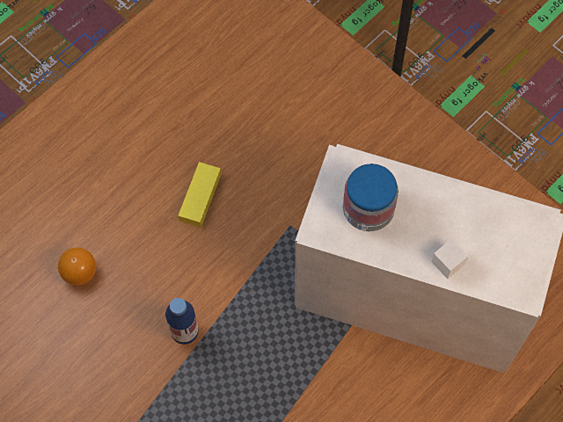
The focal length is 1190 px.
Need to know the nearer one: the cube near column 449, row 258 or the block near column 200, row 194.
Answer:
It looks like the cube is nearer.
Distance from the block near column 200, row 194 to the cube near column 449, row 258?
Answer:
roughly 0.63 m
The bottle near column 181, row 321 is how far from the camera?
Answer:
I'd estimate 2.20 m.
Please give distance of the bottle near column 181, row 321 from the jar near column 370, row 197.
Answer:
roughly 0.47 m
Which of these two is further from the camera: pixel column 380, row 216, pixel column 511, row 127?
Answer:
Pixel column 511, row 127 is the farther one.
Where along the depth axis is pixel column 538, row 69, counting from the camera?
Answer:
The camera is 3.33 m from pixel column 538, row 69.
